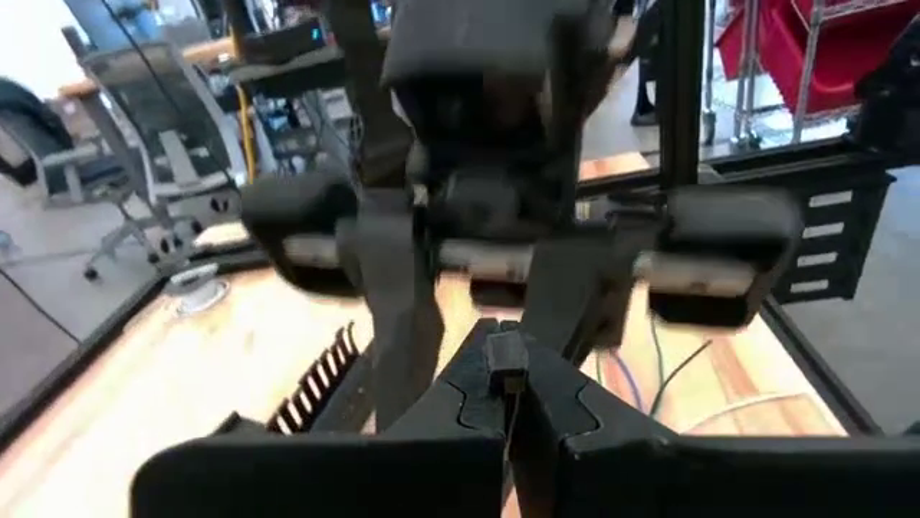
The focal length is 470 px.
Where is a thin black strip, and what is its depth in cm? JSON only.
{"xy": [844, 405], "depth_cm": 31.1}
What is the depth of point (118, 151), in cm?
244.7
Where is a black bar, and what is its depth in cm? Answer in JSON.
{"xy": [679, 87], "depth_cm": 47.6}
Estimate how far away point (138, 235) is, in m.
2.759
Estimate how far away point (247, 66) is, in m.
0.879
